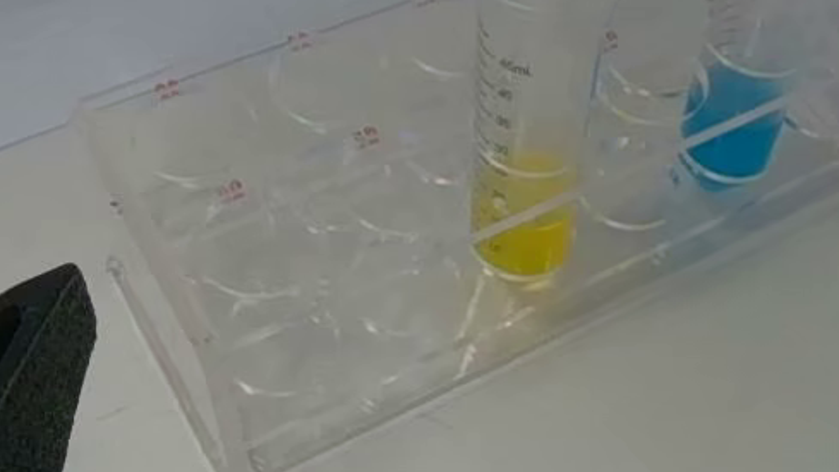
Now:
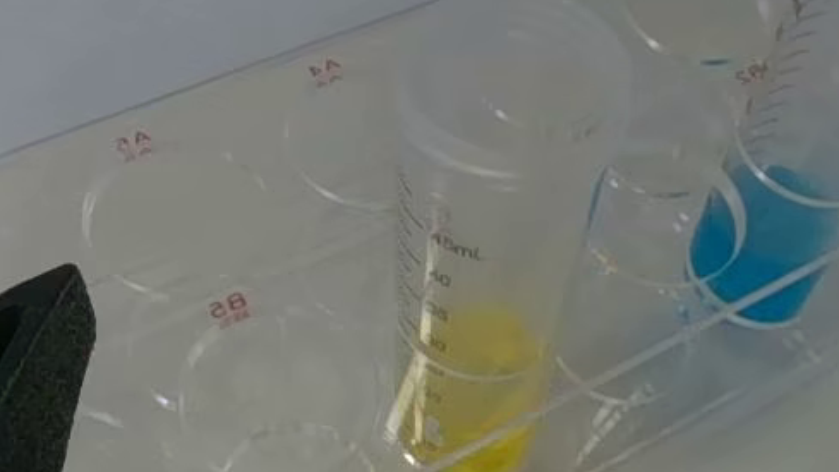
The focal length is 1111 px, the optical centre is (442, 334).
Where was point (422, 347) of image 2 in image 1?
[491, 156]
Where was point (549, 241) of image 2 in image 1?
[571, 61]
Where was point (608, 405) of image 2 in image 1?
[626, 249]
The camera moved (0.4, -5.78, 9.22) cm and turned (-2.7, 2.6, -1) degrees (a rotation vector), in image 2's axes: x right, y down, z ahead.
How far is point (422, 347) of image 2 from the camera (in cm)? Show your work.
In image 1: (491, 156)
Lens distortion: small
Without the rotation = (491, 156) rotated by (2.7, -2.6, 1) degrees = (444, 103)
Shift in y = 103 - 347 = -244 px
Pixels from centre = 103 - 334 = -231 px
Depth = (focal length × move down - pixels from centre × move ahead) / shift = (1111 × (-5.78) - (-231) × 9.22) / (-244) = (-6421.58 - (-2129.82)) / (-244) = -4291.76 / (-244) = 17.6 cm
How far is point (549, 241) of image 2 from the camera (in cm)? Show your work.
In image 1: (571, 61)
Lens distortion: small
Without the rotation = (571, 61) rotated by (2.7, -2.6, 1) degrees = (527, 8)
Shift in y = 8 - 241 = -233 px
Pixels from centre = 8 - 334 = -326 px
Depth = (focal length × move down - pixels from centre × move ahead) / shift = (1111 × (-5.78) - (-326) × 9.22) / (-233) = (-6421.58 - (-3005.72)) / (-233) = -3415.86 / (-233) = 14.7 cm
